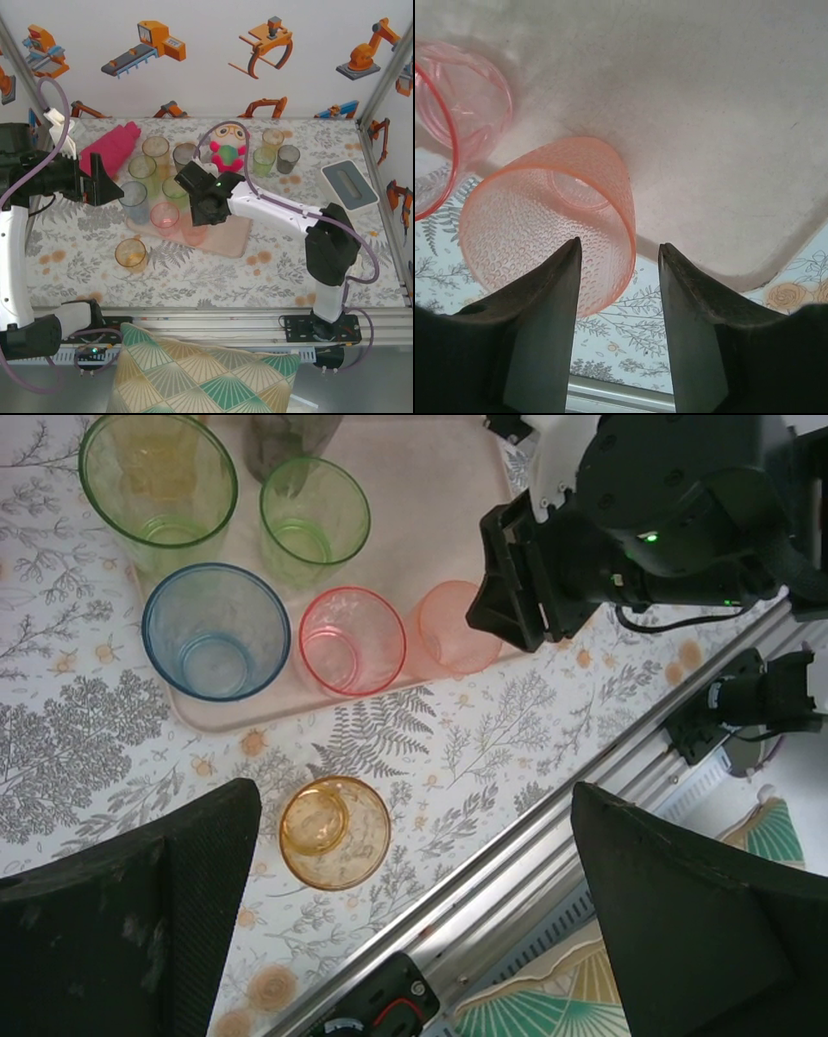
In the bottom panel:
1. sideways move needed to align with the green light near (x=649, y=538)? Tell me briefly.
About 9.8cm right.
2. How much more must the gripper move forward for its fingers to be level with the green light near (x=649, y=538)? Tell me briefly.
Close to 11.5cm.
